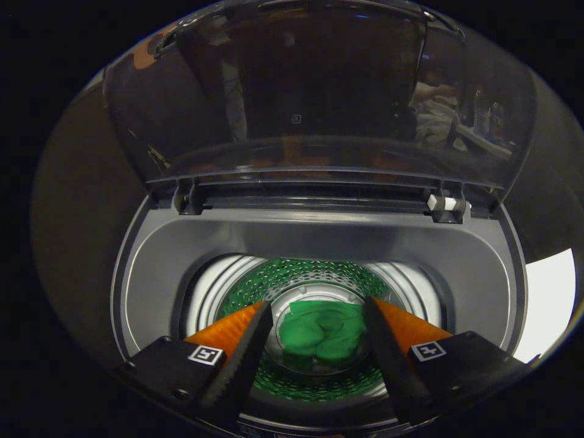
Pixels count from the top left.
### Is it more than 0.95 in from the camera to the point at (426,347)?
yes

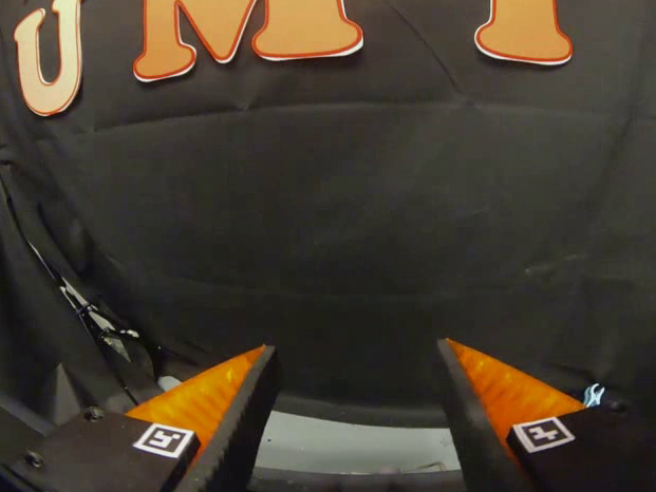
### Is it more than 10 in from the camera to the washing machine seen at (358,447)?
yes

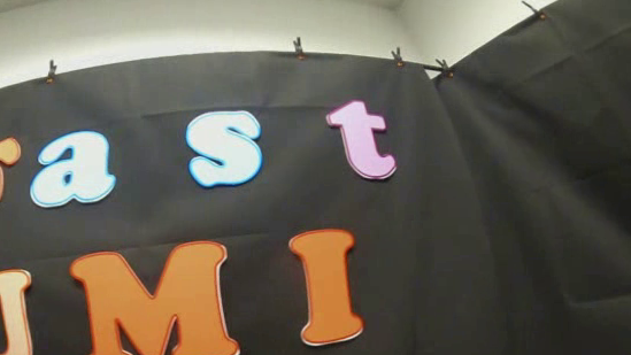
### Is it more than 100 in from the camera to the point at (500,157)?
no

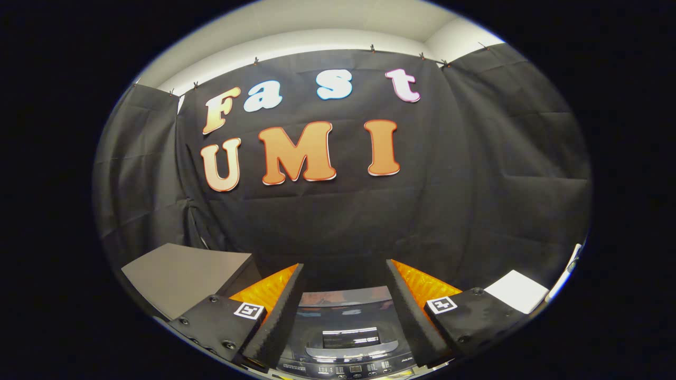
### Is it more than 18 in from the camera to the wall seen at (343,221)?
yes

